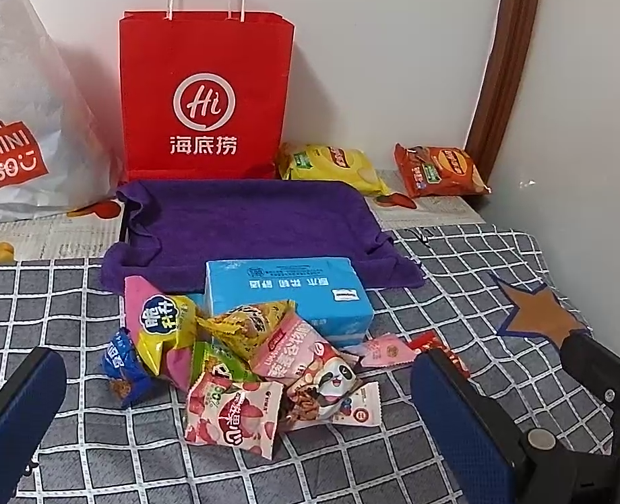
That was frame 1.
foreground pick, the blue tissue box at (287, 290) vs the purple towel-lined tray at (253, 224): blue tissue box
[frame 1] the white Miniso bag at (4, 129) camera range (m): 0.400
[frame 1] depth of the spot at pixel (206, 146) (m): 0.562
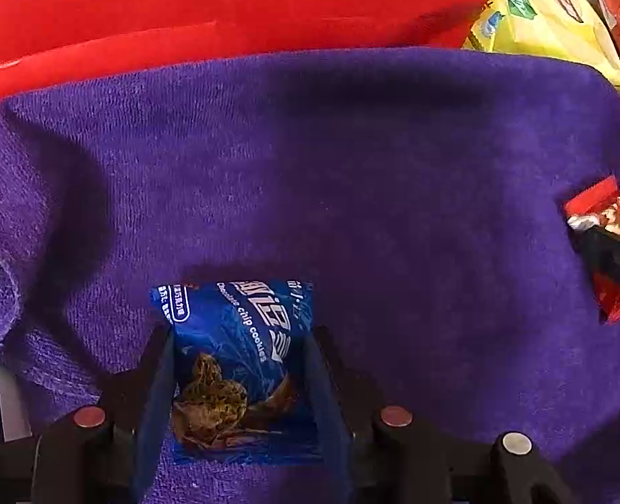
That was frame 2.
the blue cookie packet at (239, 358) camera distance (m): 0.114
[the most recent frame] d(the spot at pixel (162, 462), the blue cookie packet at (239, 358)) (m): 0.046
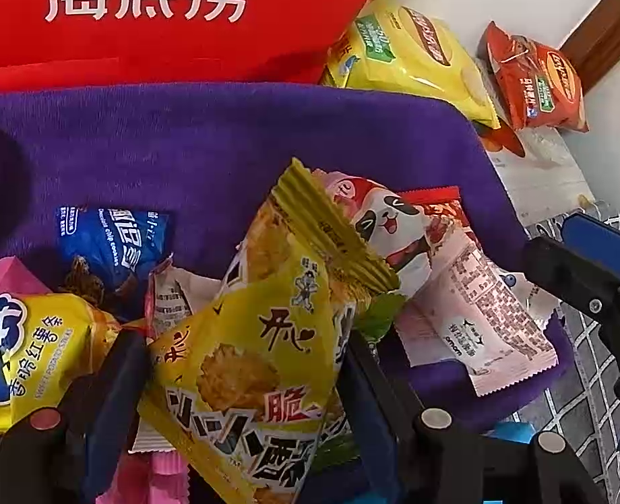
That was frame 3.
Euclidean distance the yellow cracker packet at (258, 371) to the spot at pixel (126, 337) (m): 0.038
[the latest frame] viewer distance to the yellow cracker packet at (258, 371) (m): 0.089
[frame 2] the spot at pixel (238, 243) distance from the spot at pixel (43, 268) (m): 0.071
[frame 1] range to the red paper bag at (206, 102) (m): 0.523
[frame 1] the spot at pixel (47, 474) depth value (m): 0.244
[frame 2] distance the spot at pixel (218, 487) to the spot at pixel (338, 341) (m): 0.064
